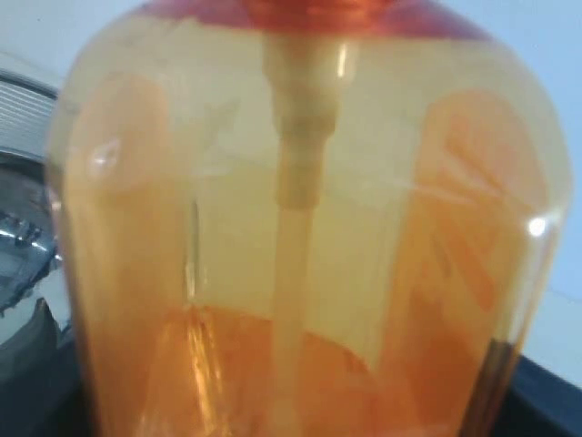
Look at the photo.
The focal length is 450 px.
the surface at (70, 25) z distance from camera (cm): 38.7
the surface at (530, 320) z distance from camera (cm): 41.5
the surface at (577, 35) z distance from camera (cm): 32.7
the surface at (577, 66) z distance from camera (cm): 33.9
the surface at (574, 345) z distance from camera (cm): 40.7
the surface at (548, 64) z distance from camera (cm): 34.2
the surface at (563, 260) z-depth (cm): 44.6
